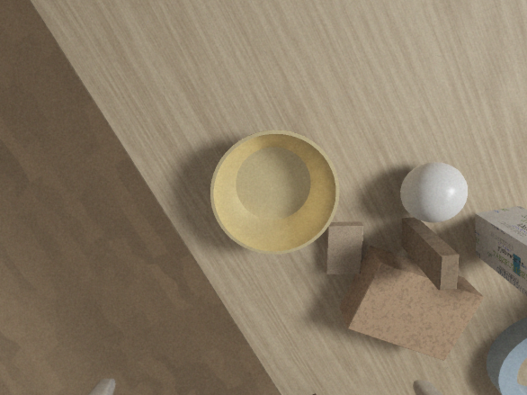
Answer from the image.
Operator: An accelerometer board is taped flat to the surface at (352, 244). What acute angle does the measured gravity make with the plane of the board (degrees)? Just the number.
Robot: 90
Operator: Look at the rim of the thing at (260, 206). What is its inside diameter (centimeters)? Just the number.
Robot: 10.4
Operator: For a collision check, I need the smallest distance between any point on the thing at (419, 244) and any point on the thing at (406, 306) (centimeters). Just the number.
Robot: 1.0
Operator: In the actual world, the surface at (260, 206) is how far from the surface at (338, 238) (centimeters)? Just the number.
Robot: 8.1
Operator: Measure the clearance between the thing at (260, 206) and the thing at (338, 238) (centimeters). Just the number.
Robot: 1.7
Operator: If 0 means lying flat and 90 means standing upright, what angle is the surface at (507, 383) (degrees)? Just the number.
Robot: 0
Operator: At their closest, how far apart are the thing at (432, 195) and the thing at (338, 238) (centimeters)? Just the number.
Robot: 3.9
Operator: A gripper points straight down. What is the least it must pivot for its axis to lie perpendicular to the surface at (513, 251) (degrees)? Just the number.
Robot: 90
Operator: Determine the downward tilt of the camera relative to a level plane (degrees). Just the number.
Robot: 74
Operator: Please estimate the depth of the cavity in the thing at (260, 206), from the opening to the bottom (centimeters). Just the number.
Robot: 3.8
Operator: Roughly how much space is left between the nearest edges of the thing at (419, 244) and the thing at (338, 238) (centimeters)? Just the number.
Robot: 3.9
